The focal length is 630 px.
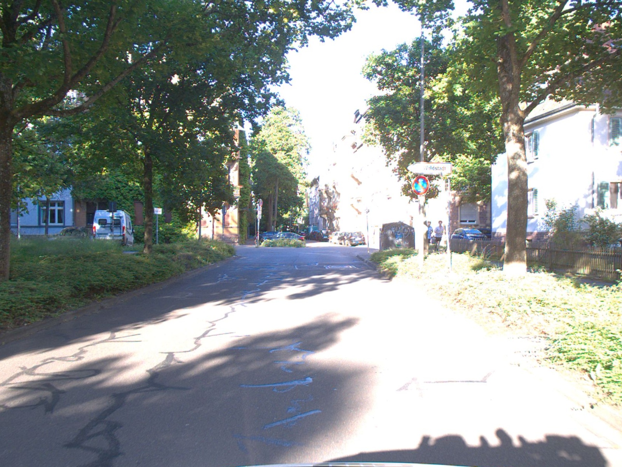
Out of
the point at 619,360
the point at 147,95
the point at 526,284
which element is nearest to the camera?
the point at 619,360

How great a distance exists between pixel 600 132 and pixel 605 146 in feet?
2.08

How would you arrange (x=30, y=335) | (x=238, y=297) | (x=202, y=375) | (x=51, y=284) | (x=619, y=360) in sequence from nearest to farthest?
1. (x=619, y=360)
2. (x=202, y=375)
3. (x=30, y=335)
4. (x=51, y=284)
5. (x=238, y=297)

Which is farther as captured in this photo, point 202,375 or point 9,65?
point 9,65

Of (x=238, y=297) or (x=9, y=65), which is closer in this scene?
(x=9, y=65)

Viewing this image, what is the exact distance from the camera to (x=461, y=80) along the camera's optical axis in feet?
42.5

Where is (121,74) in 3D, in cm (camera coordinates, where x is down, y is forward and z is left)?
(-341, 1425, 427)

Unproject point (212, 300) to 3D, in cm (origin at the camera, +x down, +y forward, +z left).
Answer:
(146, 1445, 224)

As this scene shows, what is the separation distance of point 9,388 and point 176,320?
4920 millimetres

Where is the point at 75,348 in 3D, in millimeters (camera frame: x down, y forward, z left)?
(1534, 8876, 3288)

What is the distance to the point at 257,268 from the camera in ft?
86.4

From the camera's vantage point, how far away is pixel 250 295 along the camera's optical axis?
15.4 m

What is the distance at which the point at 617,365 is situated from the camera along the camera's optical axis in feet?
19.6

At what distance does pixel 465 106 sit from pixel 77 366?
18398mm

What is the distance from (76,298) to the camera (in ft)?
43.0

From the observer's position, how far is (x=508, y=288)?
11.1 m

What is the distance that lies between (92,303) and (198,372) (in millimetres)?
6919

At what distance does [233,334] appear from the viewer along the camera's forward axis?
9.63m

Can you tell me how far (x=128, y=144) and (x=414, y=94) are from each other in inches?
439

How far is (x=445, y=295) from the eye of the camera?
13966 millimetres

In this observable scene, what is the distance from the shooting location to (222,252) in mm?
31547

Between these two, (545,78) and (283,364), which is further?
(545,78)

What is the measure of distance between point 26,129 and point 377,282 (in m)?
10.6
